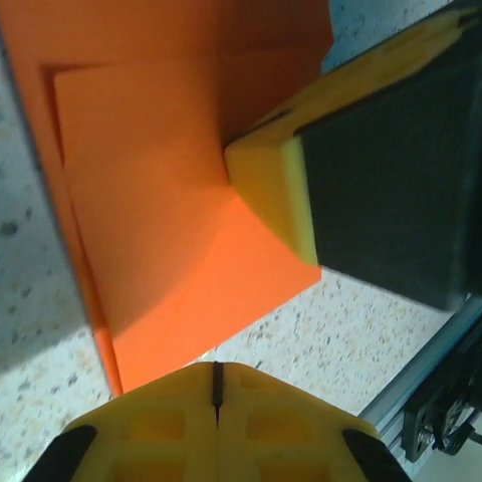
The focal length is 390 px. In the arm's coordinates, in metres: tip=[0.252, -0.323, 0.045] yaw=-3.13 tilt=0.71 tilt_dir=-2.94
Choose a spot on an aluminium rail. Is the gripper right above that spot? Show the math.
Aluminium rail: pixel (412, 374)
Spot straight below the gripper: (148, 326)
Gap right in the image ≈ 0.210 m
Gap up in the image ≈ -0.125 m
Image right, in the arm's axes = (cos(yaw), sin(yaw)) = (cos(-3.13), sin(-3.13)) = (-1.000, -0.012)
Image up, in the arm's axes = (-sin(yaw), cos(yaw)) = (0.012, -1.000)
Move = gap right * image right + gap up * image up = 0.210 * (-1.000, -0.012) + (-0.125) * (0.012, -1.000) = (-0.211, 0.122) m
Goal = tip + move = (0.252, -0.323) + (-0.211, 0.122) = (0.041, -0.201) m
Distance to move = sqrt((-0.211)^2 + 0.122^2) = 0.244 m
Lined up (within 0.02 m)? 0.244 >= 0.02, so no
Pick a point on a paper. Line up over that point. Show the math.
Paper: pixel (163, 200)
Spot straight below the gripper: (148, 326)
Gap right in the image ≈ 0.007 m
Gap up in the image ≈ 0.038 m
Image right, in the arm's axes = (cos(yaw), sin(yaw)) = (cos(-3.13), sin(-3.13)) = (-1.000, -0.012)
Image up, in the arm's axes = (-sin(yaw), cos(yaw)) = (0.012, -1.000)
Move = gap right * image right + gap up * image up = 0.007 * (-1.000, -0.012) + 0.038 * (0.012, -1.000) = (-0.007, -0.038) m
Goal = tip + move = (0.252, -0.323) + (-0.007, -0.038) = (0.245, -0.361) m
Distance to move = sqrt((-0.007)^2 + (-0.038)^2) = 0.039 m
Lined up before moving (within 0.02 m)? 0.039 >= 0.02, so no
